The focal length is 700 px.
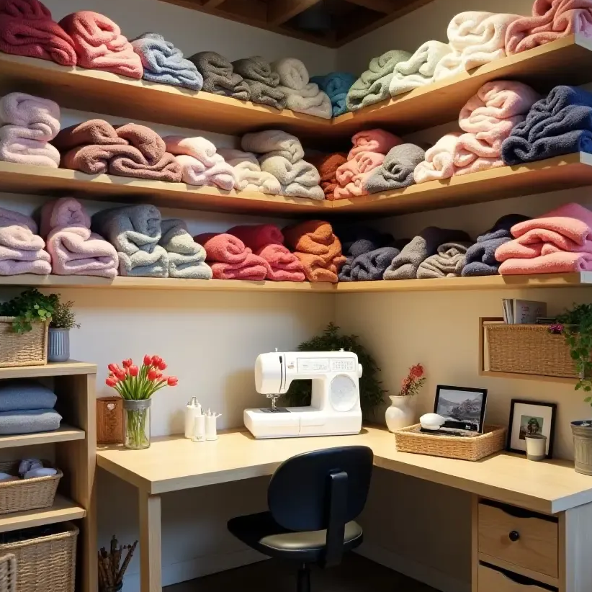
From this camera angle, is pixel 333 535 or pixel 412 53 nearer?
pixel 333 535

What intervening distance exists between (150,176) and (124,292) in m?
0.56

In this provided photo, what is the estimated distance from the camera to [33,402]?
239 centimetres

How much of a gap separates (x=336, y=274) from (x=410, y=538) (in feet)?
4.03

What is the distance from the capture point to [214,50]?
3.11 meters

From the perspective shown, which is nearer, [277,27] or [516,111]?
[516,111]

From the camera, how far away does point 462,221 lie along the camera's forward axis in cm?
289

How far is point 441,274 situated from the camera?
8.40 feet

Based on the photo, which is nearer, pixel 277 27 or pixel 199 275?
pixel 199 275

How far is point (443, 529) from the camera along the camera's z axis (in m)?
2.93

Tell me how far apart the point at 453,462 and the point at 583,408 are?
1.62 feet

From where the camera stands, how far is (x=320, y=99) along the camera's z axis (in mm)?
2984

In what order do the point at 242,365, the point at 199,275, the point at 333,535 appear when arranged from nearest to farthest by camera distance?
1. the point at 333,535
2. the point at 199,275
3. the point at 242,365

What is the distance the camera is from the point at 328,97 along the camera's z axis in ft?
9.98

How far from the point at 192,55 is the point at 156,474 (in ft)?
5.60

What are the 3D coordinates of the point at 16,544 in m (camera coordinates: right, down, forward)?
(-0.92, 0.82, 2.28)

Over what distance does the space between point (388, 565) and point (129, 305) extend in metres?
1.67

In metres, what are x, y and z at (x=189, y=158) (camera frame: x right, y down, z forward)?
(-0.40, -0.52, 2.63)

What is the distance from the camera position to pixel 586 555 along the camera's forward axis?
6.55ft

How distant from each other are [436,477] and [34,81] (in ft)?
6.26

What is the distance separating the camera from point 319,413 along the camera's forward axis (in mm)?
2819

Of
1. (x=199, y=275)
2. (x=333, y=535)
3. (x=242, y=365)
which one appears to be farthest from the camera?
(x=242, y=365)

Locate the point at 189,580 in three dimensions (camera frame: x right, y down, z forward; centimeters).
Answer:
(-46, 124, 303)
